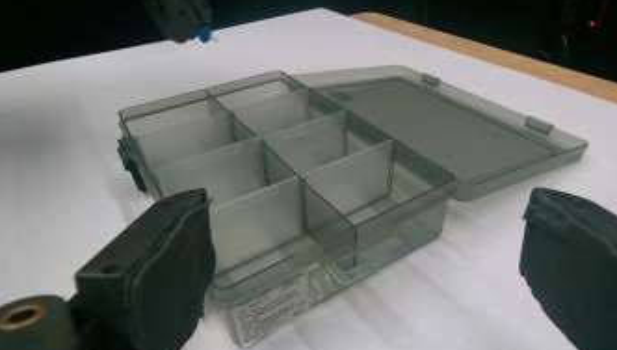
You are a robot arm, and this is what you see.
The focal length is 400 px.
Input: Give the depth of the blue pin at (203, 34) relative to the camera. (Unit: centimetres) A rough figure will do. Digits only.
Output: 24
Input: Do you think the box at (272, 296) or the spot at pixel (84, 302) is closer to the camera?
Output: spot at pixel (84, 302)
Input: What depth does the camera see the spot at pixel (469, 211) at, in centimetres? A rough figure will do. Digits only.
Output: 24
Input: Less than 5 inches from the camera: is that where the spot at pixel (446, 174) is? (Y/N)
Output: N
